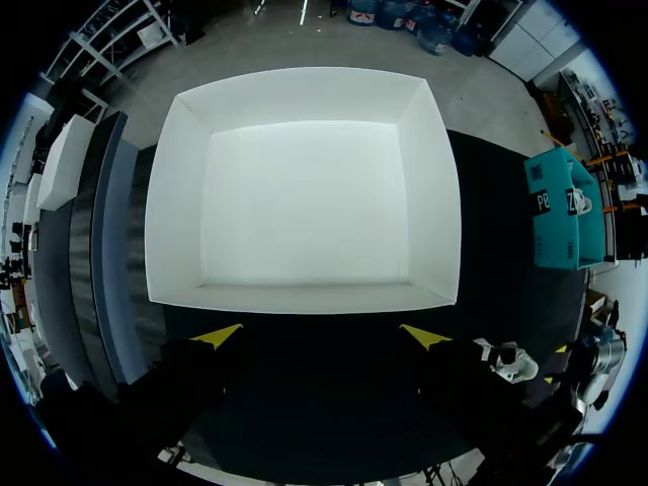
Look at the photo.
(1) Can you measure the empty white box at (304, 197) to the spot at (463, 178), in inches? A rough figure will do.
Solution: About 13 inches, straight-line.
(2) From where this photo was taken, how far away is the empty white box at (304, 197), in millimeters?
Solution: Maybe 347 millimeters.
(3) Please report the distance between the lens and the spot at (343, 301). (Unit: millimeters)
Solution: 248 millimeters.
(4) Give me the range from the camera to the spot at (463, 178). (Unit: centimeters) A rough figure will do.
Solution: 35 centimeters or so.
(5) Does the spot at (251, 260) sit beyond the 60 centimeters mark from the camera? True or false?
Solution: False.
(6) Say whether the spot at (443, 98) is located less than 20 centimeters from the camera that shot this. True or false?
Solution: False.
